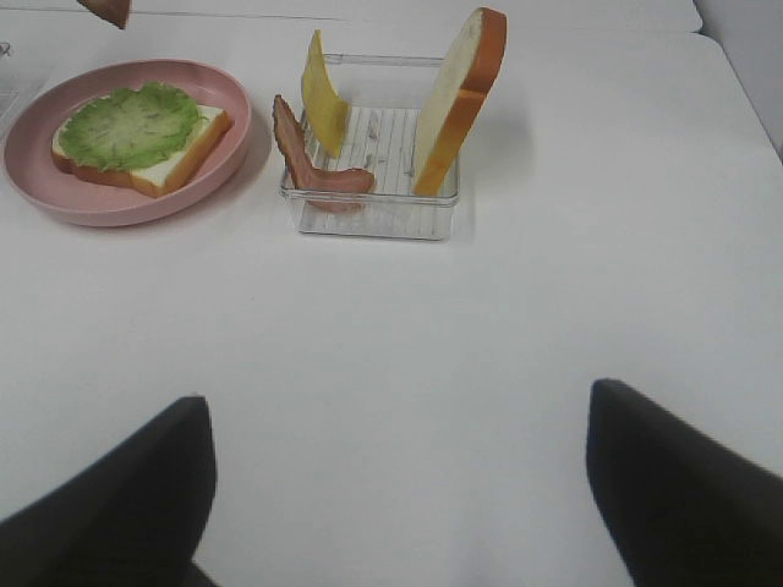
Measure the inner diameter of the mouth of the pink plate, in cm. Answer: 19.7 cm.
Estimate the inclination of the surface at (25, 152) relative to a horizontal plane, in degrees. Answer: 48 deg.
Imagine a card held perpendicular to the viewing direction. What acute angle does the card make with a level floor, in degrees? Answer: 38 deg.
